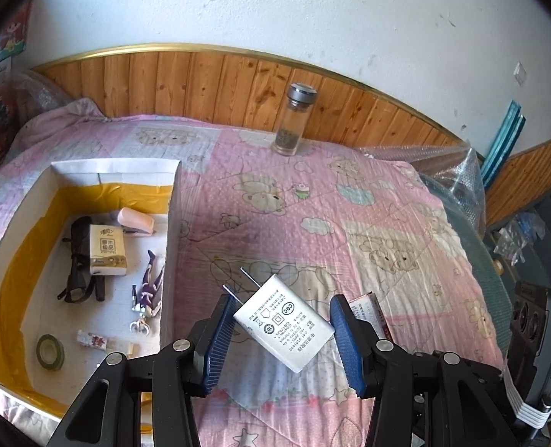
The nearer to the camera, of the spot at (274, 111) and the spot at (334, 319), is the spot at (334, 319).
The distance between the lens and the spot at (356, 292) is 14.1 in.
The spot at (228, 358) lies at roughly 9.7 in from the camera.
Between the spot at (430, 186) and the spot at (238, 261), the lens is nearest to the spot at (238, 261).
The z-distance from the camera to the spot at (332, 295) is 13.5 in.
